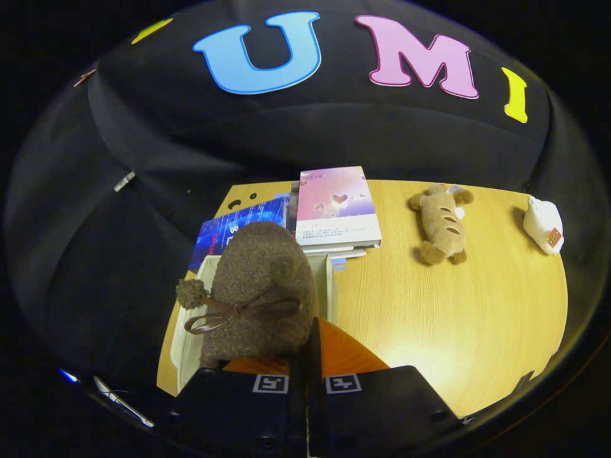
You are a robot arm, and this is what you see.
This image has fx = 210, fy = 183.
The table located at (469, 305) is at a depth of 296 millimeters.
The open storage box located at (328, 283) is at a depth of 238 millimeters.
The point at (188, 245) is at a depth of 866 millimeters.
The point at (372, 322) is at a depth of 339 millimeters.
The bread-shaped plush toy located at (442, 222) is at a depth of 374 millimeters.
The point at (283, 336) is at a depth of 101 millimeters.
